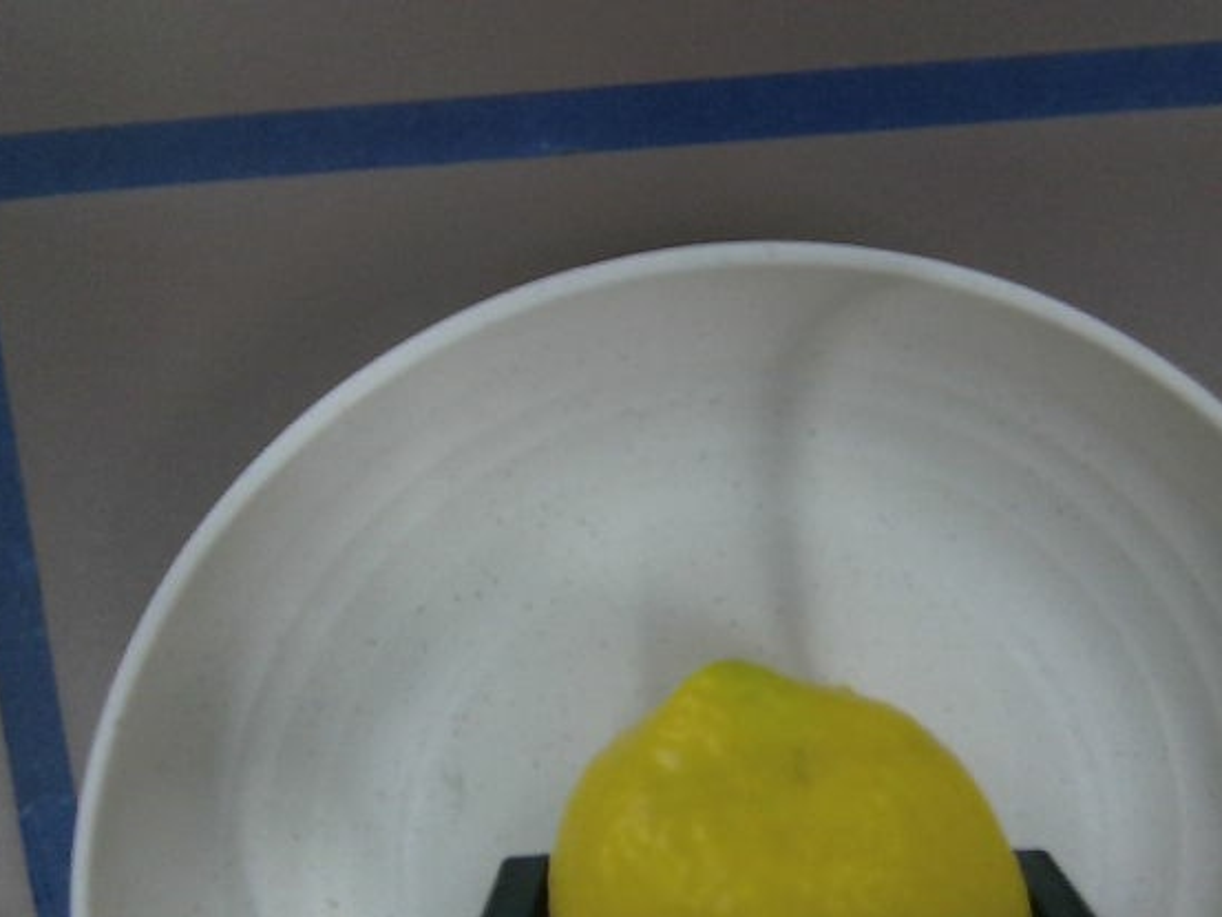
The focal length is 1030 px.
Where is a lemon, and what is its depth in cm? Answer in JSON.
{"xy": [787, 878], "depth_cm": 12.5}
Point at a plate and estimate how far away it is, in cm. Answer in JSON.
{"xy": [880, 473], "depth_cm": 16.2}
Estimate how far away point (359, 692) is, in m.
0.163
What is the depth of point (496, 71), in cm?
15.8
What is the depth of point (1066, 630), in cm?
16.7
